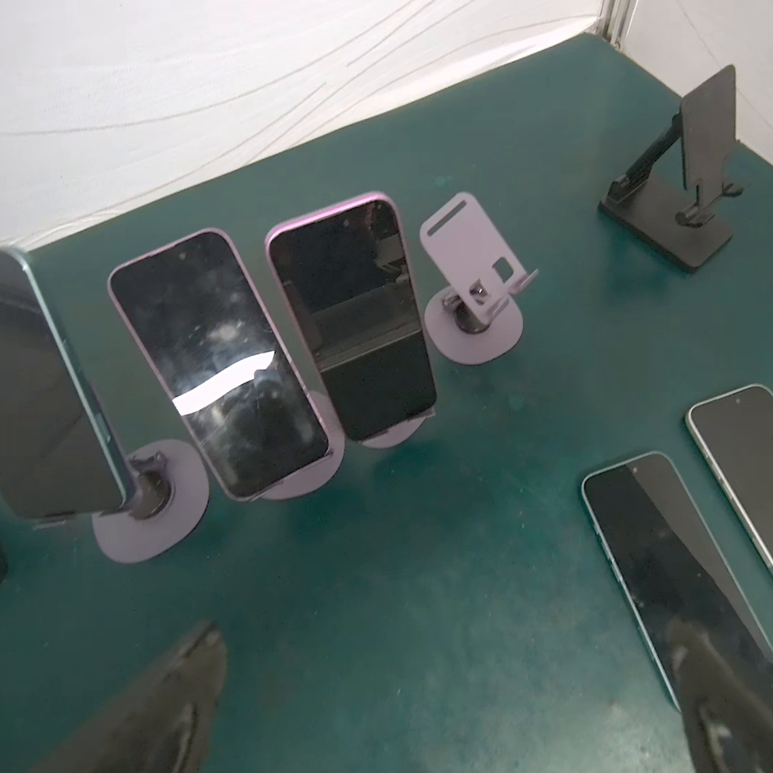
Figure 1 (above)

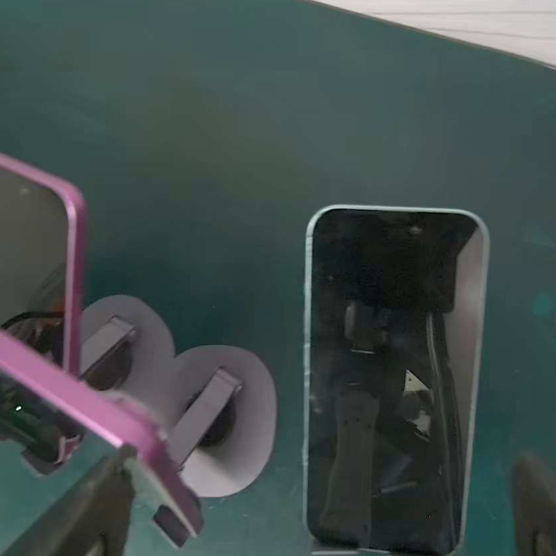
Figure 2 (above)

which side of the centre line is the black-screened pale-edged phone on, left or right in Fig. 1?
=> Left.
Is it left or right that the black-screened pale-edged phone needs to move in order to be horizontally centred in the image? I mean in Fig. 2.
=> Left.
